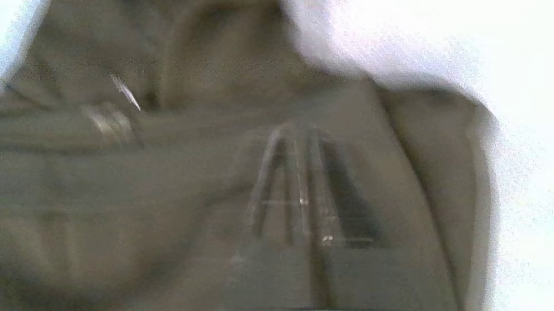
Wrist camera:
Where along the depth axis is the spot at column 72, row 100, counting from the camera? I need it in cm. Roughly 30.8 cm.
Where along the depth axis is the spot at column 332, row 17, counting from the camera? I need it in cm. Roughly 32.3 cm.
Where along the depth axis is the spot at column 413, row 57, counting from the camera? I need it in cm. Roughly 32.2 cm.
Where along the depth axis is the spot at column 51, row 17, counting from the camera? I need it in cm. Roughly 33.1 cm.
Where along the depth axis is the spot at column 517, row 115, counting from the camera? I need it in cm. Roughly 32.1 cm.
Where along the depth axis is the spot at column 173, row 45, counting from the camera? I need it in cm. Roughly 30.6 cm.
